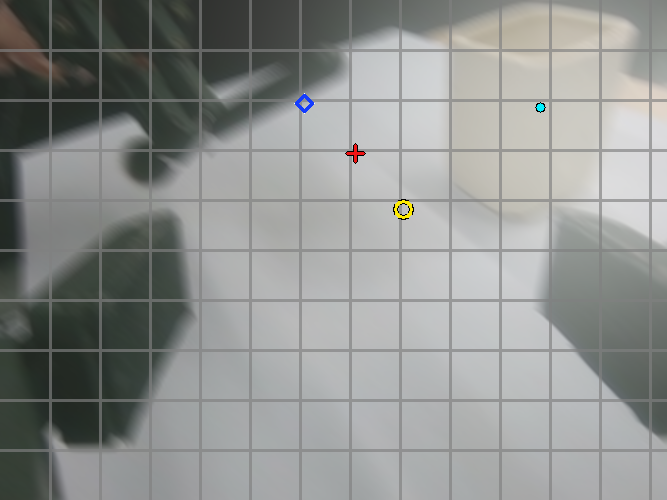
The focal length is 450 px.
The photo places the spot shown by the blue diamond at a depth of 48.9 cm.
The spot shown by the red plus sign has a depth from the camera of 39.9 cm.
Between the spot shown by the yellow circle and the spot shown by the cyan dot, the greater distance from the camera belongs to the spot shown by the yellow circle.
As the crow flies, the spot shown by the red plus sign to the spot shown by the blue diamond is 12.7 cm.
